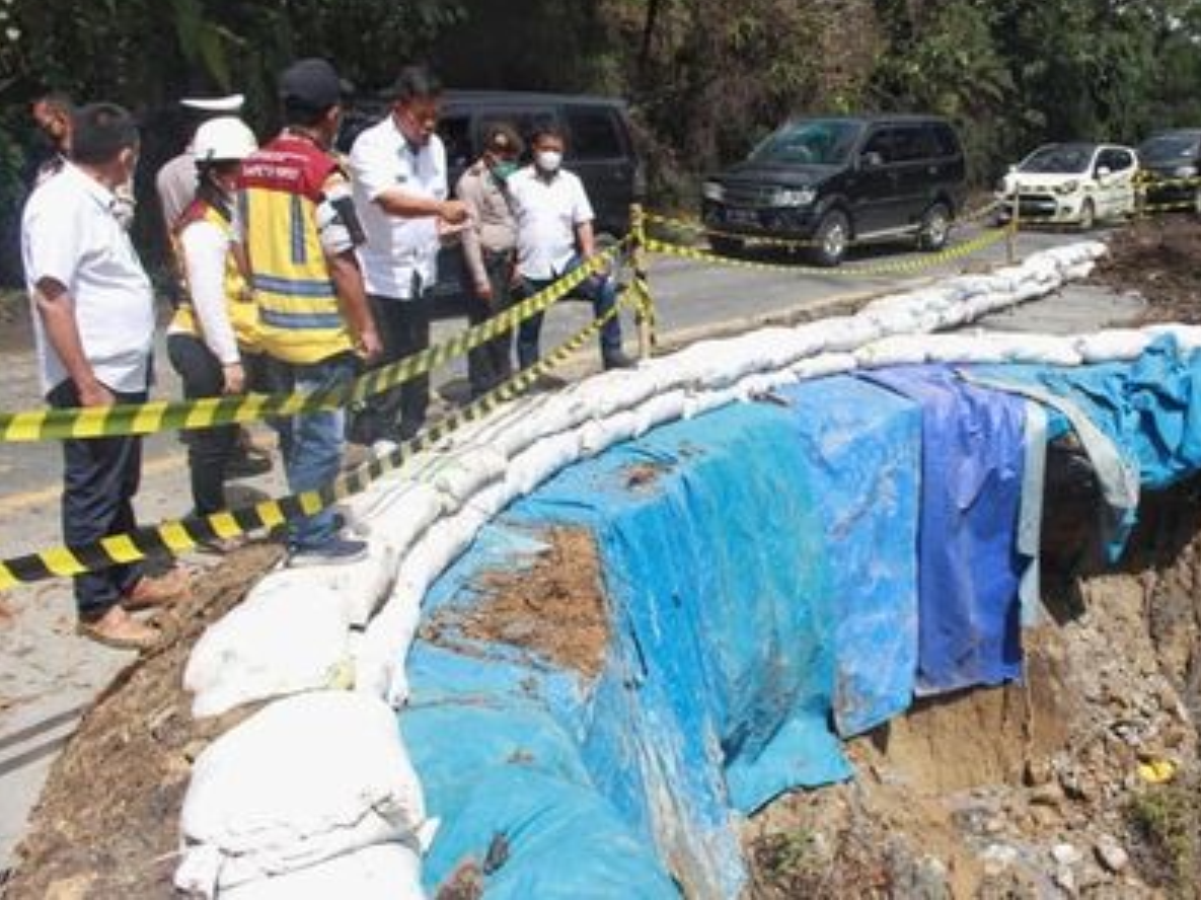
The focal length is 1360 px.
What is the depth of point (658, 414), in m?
6.418
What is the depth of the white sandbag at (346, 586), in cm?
395.7
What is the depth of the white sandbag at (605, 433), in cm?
602.0
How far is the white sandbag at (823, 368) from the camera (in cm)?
776.4
